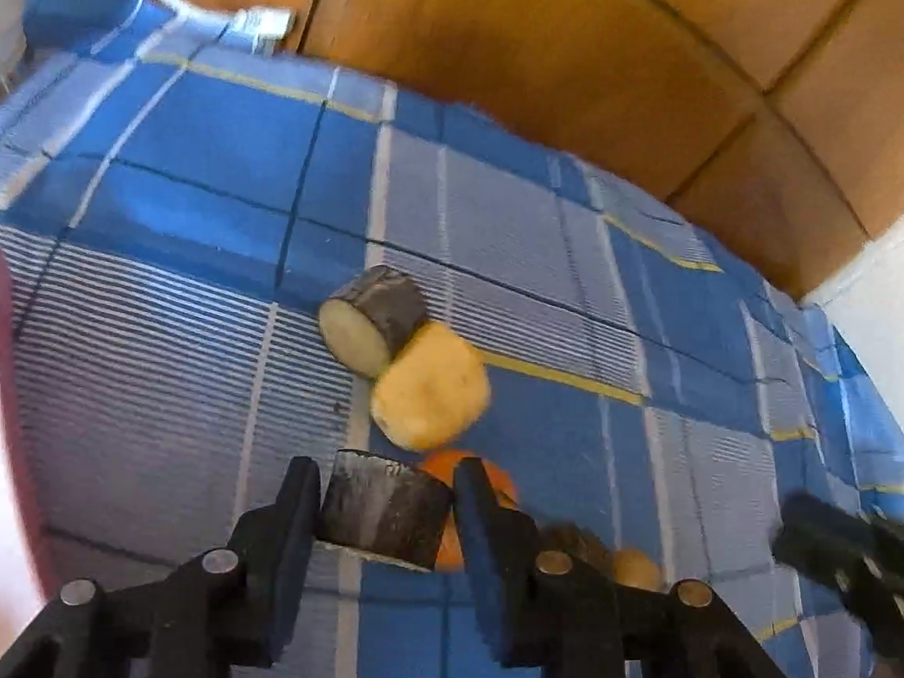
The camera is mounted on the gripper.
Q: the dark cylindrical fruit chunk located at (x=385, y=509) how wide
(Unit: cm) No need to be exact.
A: approx. 3 centimetres
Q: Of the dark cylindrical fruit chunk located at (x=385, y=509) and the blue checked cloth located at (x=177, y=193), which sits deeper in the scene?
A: the blue checked cloth
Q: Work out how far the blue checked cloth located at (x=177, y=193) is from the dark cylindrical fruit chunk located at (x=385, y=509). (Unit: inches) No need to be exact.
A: approx. 7 inches
